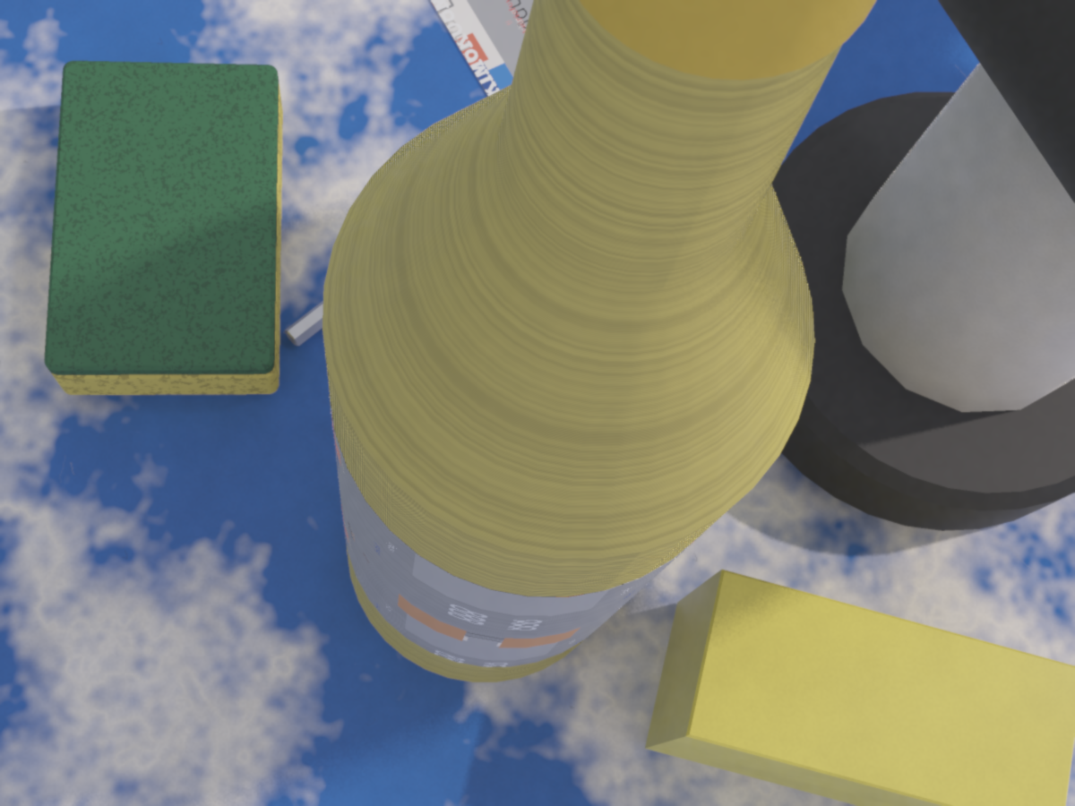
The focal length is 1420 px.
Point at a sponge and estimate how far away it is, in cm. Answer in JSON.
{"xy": [167, 229], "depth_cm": 38.4}
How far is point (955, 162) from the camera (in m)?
0.314
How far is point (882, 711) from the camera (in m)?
0.337
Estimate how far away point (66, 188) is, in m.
0.384
